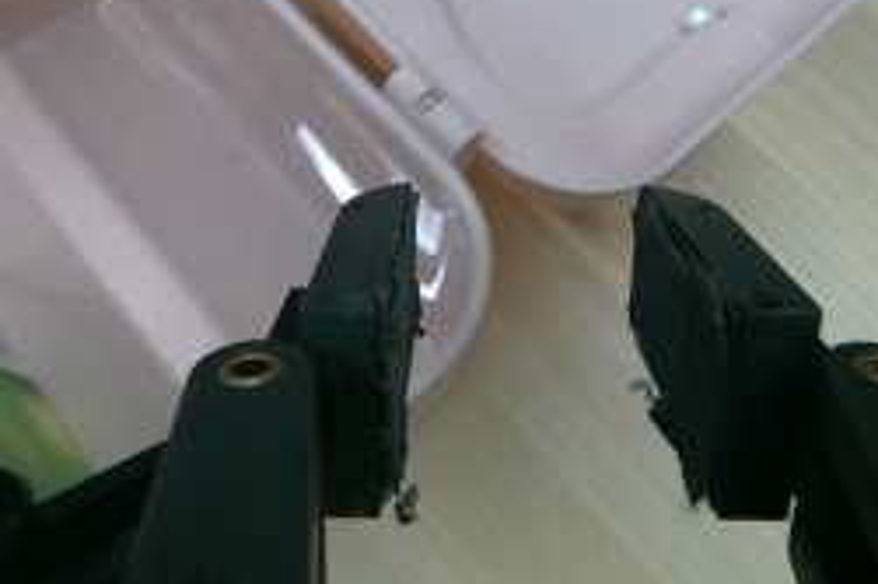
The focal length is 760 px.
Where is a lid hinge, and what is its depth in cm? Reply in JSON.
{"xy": [414, 92], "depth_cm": 13.8}
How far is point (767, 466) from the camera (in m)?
0.08
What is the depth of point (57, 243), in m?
0.26
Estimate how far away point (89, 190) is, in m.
0.27
